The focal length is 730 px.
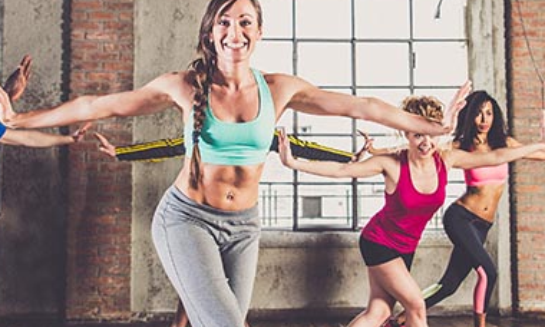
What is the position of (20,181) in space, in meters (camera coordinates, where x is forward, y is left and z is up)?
(6.20, 2.09, -0.16)

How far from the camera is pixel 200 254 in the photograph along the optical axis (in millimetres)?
2060

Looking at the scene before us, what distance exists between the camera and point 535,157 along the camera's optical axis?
408 cm

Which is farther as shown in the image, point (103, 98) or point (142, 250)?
point (142, 250)

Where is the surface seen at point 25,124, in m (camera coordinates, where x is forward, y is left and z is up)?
(2.30, 0.76, 0.12)

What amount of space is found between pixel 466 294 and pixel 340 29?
2.65 meters

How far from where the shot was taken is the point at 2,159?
246 inches

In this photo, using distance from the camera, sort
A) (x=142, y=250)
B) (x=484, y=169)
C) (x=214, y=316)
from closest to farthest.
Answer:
(x=214, y=316) → (x=484, y=169) → (x=142, y=250)

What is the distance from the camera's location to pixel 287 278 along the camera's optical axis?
6185 millimetres

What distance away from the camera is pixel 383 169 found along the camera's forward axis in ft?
11.0

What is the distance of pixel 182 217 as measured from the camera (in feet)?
6.95

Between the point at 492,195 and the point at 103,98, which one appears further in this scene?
the point at 492,195

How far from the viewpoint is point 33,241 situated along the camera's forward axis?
612cm

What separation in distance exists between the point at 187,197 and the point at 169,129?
4125mm

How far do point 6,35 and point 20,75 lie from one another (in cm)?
378

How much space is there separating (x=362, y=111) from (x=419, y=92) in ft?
14.6

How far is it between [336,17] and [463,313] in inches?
114

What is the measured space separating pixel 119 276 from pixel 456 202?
281 centimetres

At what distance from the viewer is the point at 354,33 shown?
22.2 ft

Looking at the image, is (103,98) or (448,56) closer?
(103,98)

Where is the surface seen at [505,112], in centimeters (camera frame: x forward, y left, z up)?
(639, -204, 44)

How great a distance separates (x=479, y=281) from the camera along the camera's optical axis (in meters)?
4.71

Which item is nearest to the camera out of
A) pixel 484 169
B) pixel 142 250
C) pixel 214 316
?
pixel 214 316
